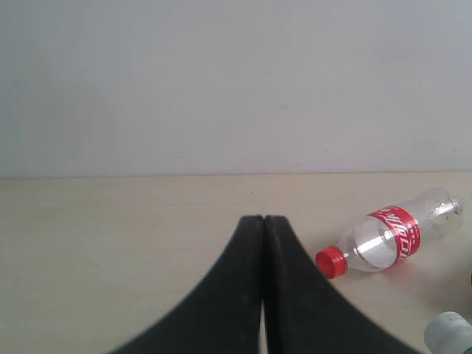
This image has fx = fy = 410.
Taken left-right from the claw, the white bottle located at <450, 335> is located 14.3 cm right.
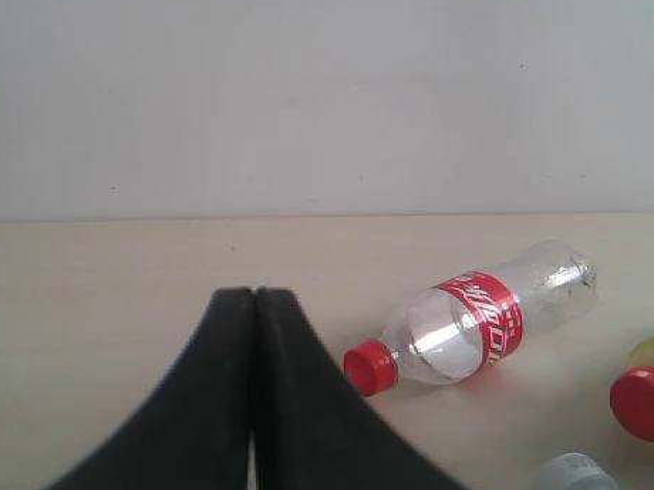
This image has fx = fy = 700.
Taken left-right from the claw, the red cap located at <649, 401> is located 23.2 cm right.
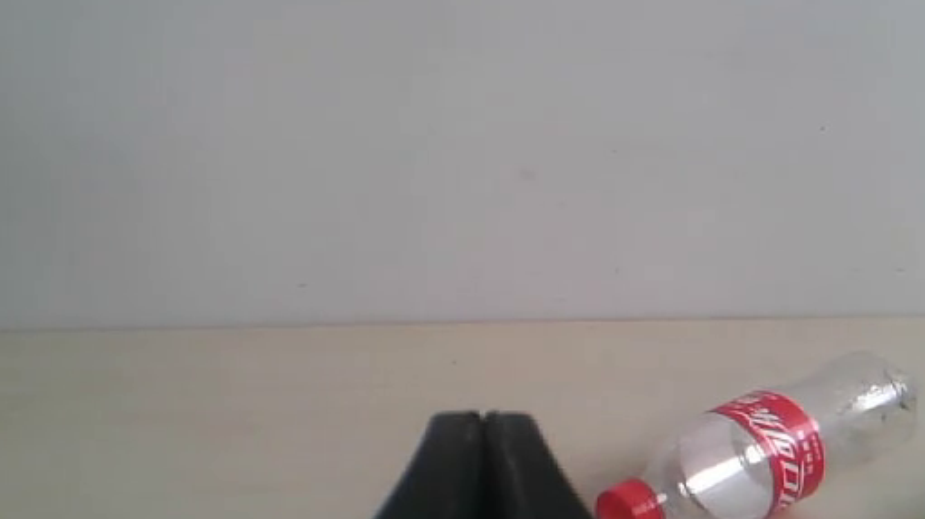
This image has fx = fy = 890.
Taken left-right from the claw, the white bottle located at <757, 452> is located 13.9 cm right.
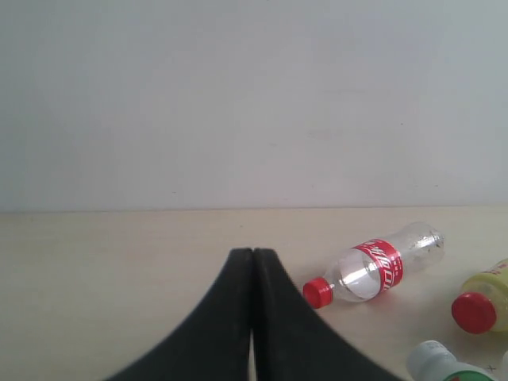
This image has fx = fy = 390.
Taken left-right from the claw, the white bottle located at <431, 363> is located 14.4 cm right.
